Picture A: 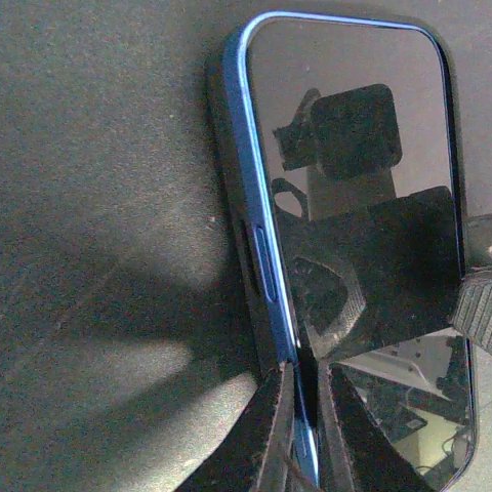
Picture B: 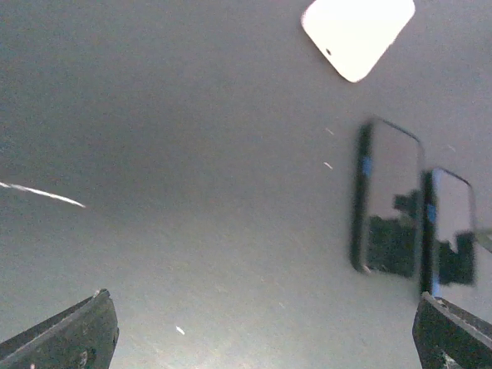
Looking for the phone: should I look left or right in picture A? Right
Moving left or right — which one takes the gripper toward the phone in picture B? Right
